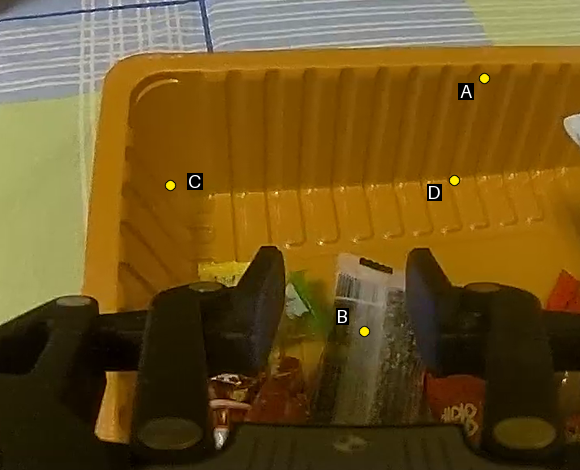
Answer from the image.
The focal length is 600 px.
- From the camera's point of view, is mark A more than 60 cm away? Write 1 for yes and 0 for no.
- 0
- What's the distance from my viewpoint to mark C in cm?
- Roughly 25.5 cm.
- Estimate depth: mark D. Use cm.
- Its depth is about 29.3 cm.
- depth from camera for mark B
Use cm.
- Somewhere near 22.6 cm.
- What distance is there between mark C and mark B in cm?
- Estimated: 10.1 cm.
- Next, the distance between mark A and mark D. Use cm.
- My estimate is 6.0 cm.
